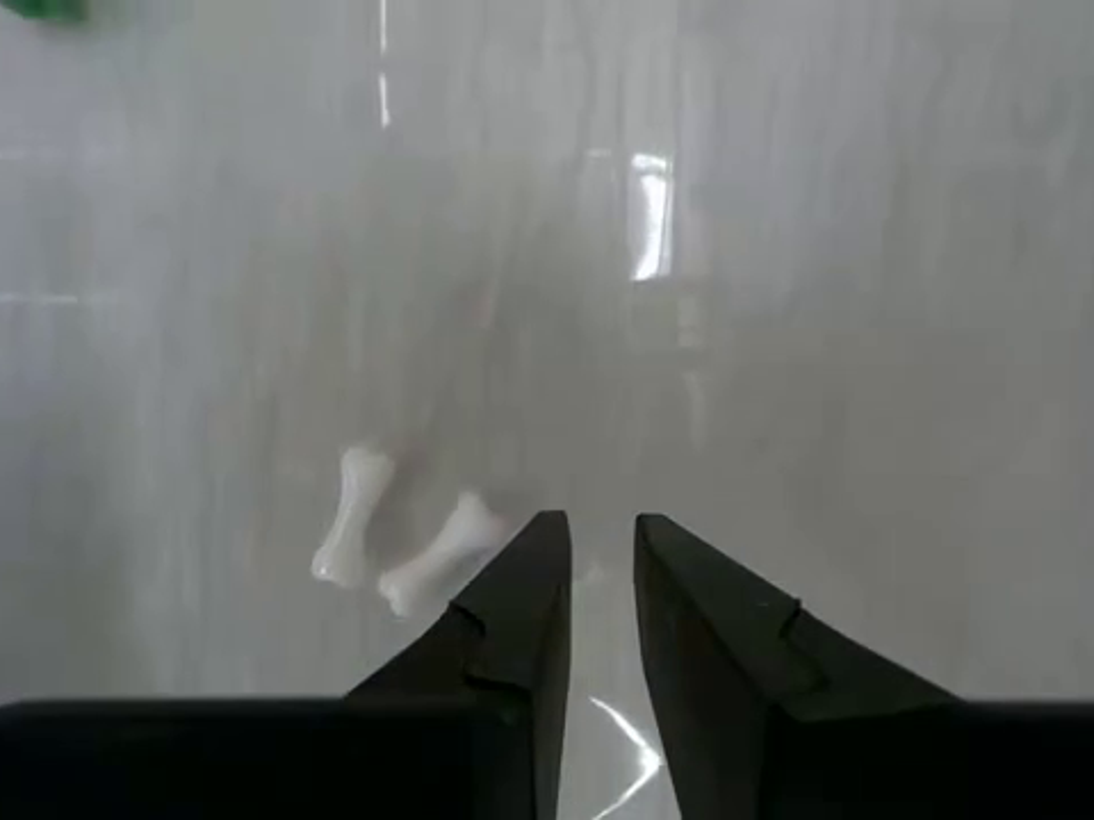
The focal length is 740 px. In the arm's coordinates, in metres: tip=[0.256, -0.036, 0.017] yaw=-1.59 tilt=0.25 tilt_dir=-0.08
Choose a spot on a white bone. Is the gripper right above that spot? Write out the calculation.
White bone: at (340, 566)
Going straight down, the gripper lands at: (592, 510)
Error right in the image ≈ -0.046 m
Error up in the image ≈ -0.010 m
Image right, in the arm's axes = (cos(yaw), sin(yaw)) = (cos(-1.59), sin(-1.59)) = (-0.019, -1.000)
Image up, in the arm's axes = (-sin(yaw), cos(yaw)) = (1.000, -0.019)
Move = error right × image right + error up × image up = -0.046 × (-0.019, -1.000) + (-0.010) × (1.000, -0.019) = (-0.009, 0.046) m
Target = tip + move = (0.256, -0.036) + (-0.009, 0.046) = (0.247, 0.010) m
Length of the move = √((-0.009)² + 0.046²) = 0.047 m
Lined up (within 0.02 m)? 0.047 ≥ 0.02, so no
